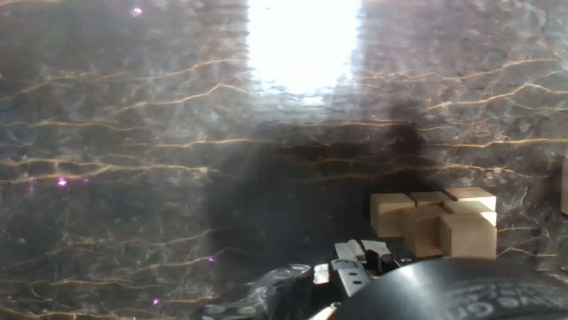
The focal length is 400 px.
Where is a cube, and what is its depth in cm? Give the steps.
Location: (389, 204)
Edges: (392, 194), (392, 236)
Size in the image = 236 − 194 = 42 px
Real size ≈ 3.7 cm
Distance from the camera = focal length × real size / size in the image = 400 × 3.7 / 42 = 35.2 cm
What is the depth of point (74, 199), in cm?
35.8
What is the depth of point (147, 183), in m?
0.36
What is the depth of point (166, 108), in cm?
34.3
